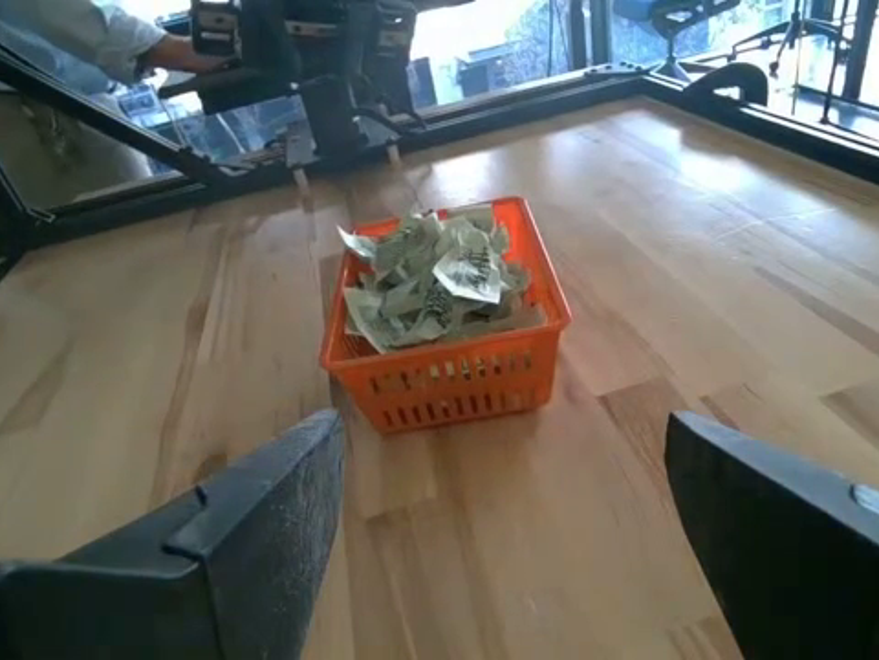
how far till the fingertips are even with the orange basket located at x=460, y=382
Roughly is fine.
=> 0.16 metres.
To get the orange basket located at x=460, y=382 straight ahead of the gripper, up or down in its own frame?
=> Down.
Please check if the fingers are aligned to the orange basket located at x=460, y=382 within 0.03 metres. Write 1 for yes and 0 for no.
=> 0
